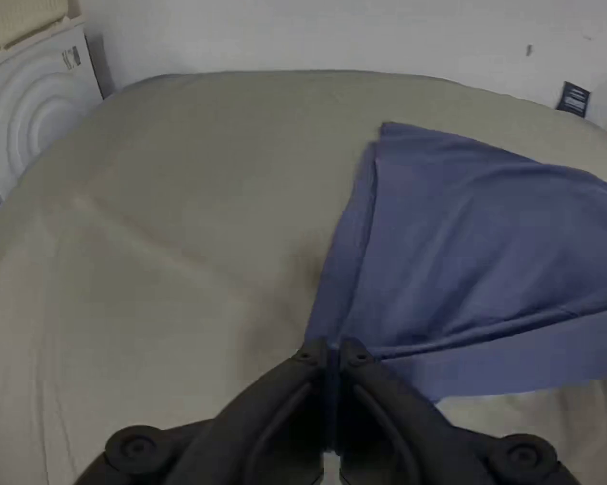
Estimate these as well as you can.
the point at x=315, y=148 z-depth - 386 mm
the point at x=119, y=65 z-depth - 798 mm
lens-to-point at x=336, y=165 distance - 354 mm
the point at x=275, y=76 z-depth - 690 mm
